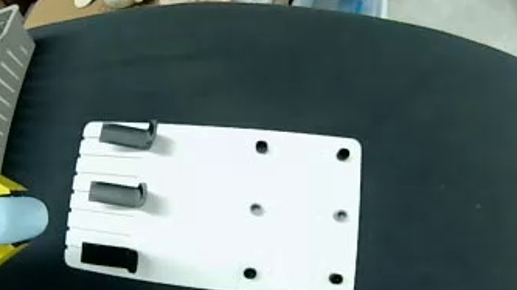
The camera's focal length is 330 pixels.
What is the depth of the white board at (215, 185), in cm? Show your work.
Real size ≈ 15.8 cm
Edges: (208, 289), (219, 128)
Size in the image = √((219 − 208)² + (289 − 128)²) = 161 px
Distance = focal length × real size ÷ size in the image = 330 × 15.8 ÷ 161 = 32.4 cm
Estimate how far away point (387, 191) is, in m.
0.32
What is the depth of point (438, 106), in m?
0.34
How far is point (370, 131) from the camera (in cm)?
33.1
